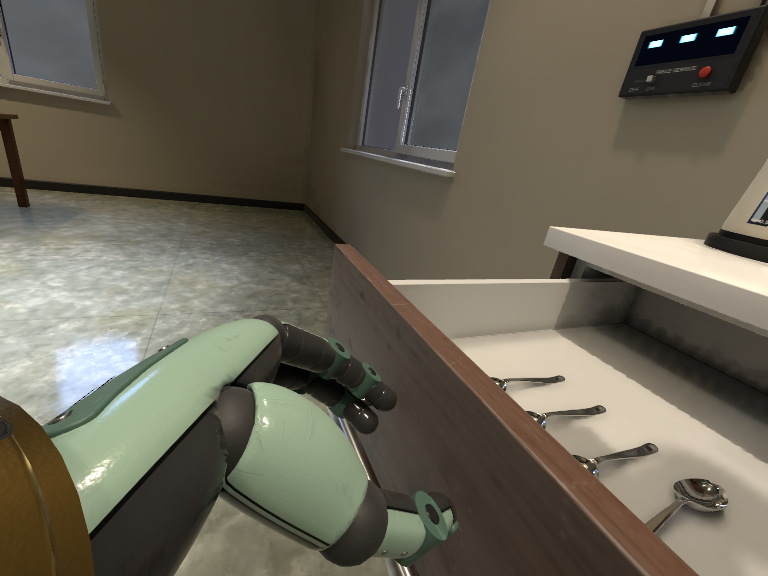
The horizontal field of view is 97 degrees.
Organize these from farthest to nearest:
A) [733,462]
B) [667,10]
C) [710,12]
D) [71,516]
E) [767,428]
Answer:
[667,10]
[710,12]
[767,428]
[733,462]
[71,516]

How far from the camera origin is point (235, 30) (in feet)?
12.403

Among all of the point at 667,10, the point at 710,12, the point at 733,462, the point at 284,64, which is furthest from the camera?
the point at 284,64

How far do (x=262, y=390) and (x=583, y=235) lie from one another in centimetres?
52.0

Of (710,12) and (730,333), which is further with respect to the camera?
(710,12)

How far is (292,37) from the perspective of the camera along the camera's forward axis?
4.009m

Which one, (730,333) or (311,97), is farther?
(311,97)

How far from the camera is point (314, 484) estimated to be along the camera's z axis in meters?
0.071

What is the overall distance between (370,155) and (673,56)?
192.8 centimetres

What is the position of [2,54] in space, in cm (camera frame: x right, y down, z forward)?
(-360.3, -220.5, 322.9)

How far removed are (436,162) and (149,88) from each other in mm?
3584

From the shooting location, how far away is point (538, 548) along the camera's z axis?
13.2 cm

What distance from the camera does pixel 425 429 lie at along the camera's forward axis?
205 millimetres

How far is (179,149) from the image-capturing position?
4012 millimetres

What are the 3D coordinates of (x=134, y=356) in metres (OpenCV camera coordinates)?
(-1.065, 0.292, 1.459)

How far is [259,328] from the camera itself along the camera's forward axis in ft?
0.334

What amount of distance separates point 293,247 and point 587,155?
2.596 meters

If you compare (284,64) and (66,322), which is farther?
(284,64)

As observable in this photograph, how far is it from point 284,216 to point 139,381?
454.5 centimetres

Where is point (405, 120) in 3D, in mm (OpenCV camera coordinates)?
(148, -1149, 2347)

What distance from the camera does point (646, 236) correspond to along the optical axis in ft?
1.963

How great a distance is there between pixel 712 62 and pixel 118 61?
4778 mm

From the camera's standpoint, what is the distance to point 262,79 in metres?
4.058
